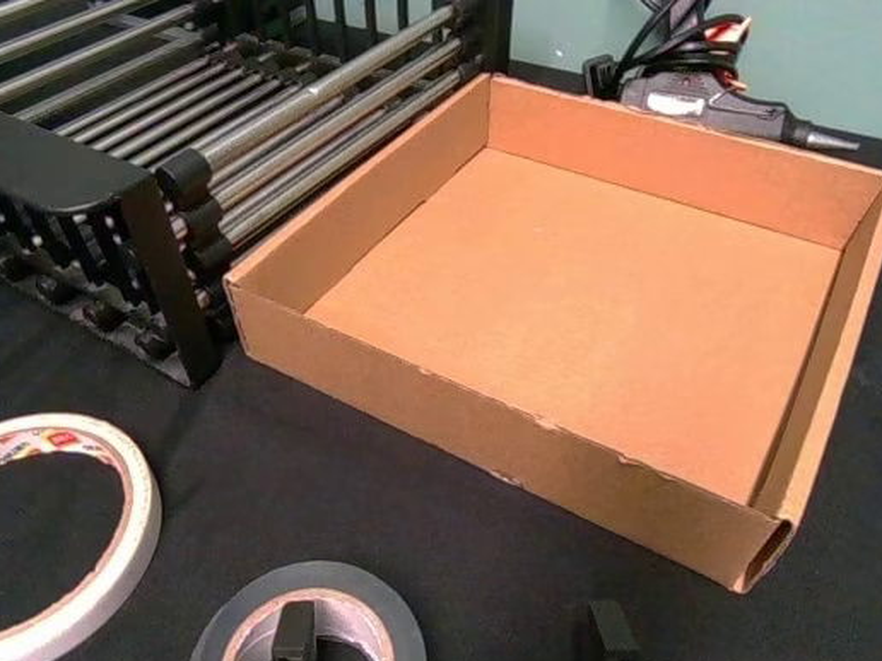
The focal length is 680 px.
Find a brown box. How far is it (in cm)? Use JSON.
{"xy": [604, 299], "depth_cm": 29.1}
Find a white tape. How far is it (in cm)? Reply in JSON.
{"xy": [11, 653], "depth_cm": 18.6}
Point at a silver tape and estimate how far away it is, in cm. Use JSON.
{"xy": [361, 614], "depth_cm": 18.7}
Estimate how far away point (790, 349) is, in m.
0.270
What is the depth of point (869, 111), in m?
0.372
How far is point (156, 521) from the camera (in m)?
0.220
